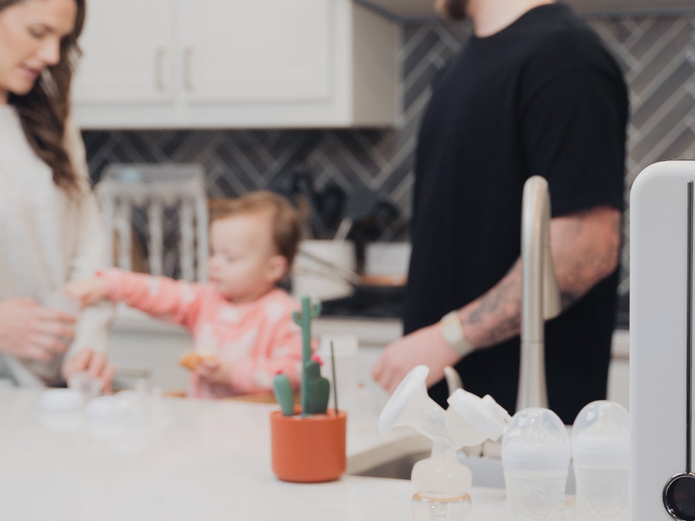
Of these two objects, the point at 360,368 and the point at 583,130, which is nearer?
the point at 583,130

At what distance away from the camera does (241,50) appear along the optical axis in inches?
115

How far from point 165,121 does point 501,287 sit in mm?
1674

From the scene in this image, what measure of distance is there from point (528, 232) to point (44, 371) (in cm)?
104

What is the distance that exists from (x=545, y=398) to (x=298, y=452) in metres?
0.28

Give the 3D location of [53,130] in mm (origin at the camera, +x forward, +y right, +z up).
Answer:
(1975, -505, 226)

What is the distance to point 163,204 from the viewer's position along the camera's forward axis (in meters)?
3.24

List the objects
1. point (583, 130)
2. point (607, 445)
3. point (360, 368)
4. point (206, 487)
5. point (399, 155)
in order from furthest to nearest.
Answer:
point (399, 155)
point (360, 368)
point (583, 130)
point (206, 487)
point (607, 445)

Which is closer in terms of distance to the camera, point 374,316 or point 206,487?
point 206,487

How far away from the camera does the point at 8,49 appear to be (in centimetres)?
190

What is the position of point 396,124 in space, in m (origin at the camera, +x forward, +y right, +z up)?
(3.12, 0.14, 0.38)

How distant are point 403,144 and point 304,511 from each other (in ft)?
6.95

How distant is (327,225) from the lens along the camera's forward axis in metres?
3.11

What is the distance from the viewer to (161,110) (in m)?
3.04

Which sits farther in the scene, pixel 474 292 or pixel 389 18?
pixel 389 18

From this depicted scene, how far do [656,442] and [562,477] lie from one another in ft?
0.42

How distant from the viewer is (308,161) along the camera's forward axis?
10.5 feet

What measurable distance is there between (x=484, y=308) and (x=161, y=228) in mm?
1951

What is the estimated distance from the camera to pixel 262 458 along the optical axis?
1325 mm

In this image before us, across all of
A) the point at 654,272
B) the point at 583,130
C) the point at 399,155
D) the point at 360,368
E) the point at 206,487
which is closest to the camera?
the point at 654,272

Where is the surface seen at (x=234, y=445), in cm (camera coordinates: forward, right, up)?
(140, -14, -23)

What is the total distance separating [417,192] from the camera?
72.2 inches

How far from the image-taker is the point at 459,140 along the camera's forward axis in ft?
5.64
